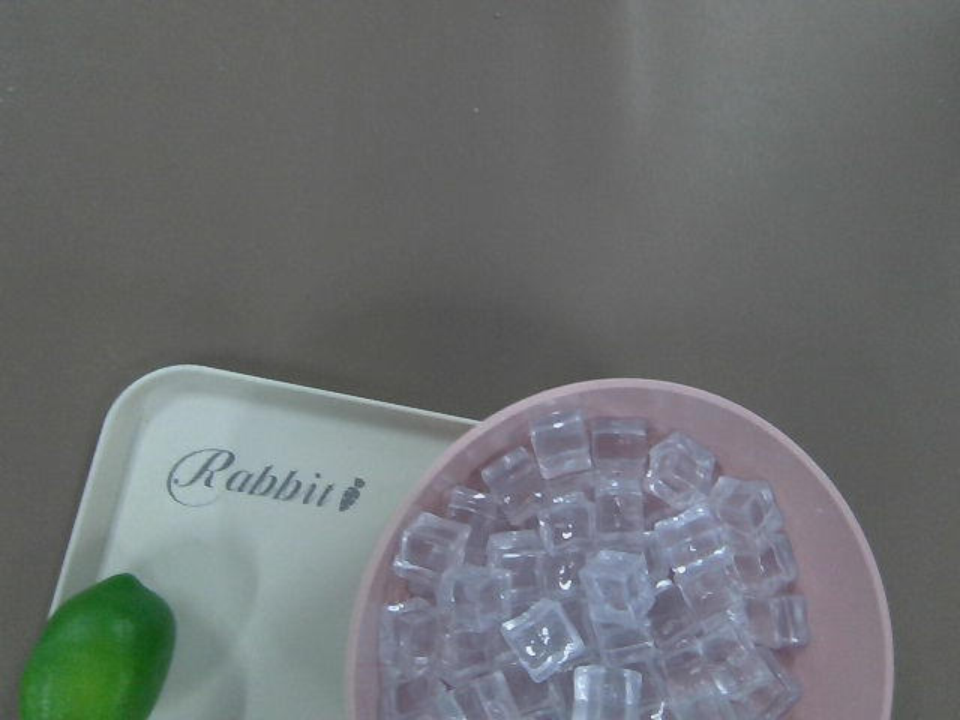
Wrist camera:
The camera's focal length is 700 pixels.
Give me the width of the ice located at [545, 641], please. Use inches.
Probably around 1.0 inches.

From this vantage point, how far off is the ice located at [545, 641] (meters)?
0.278 meters, roughly.

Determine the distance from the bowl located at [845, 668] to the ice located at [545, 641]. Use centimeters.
About 11.8 centimeters.

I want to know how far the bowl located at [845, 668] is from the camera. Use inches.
Roughly 10.8 inches from the viewpoint.

